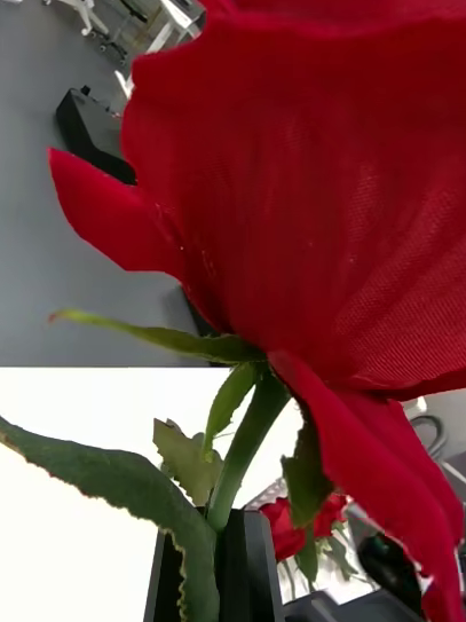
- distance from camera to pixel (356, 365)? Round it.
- 9 cm
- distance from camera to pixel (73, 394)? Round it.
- 59 cm
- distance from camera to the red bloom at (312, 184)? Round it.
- 8 cm
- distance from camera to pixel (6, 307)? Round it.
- 162 cm
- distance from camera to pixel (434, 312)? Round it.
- 8 cm
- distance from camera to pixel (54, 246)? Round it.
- 201 cm
